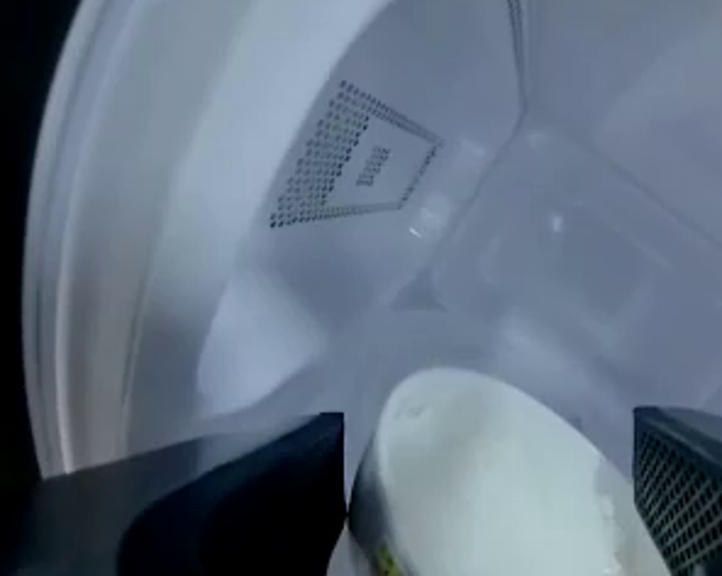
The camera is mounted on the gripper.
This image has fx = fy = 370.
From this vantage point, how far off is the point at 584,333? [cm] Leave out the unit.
26.6
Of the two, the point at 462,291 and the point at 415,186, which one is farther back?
point at 462,291
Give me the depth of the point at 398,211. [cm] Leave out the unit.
22.5
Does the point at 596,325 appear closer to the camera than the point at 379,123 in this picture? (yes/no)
no
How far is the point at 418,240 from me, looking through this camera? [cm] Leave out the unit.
26.9
